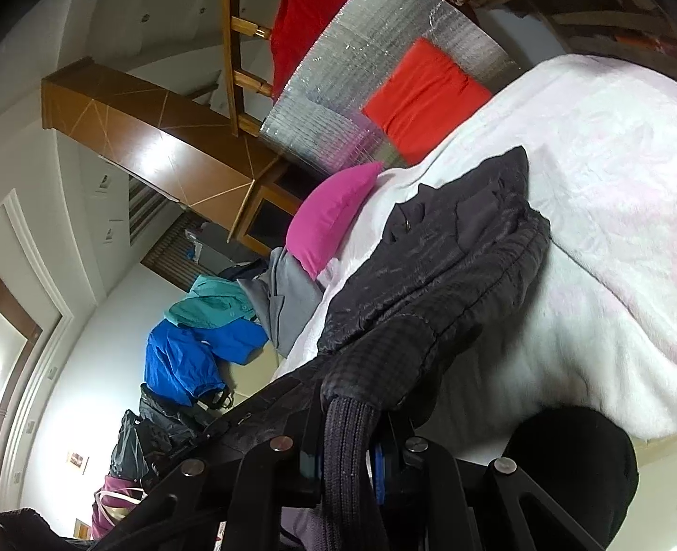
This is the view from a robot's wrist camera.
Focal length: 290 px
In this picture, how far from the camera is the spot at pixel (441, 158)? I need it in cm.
Around 69.3 cm.
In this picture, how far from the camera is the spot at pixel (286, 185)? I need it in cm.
Around 125.5 cm.
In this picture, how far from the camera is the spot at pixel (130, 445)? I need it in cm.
Around 77.8 cm.
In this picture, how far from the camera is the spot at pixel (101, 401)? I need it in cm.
Around 257.5 cm.
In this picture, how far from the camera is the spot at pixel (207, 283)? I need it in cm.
Around 115.4 cm.
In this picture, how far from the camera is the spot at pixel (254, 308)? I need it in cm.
Around 107.2 cm.
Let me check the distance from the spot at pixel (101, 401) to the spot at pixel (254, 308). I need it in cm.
Around 344.0 cm.
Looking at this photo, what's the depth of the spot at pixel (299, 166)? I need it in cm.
Around 130.3 cm.
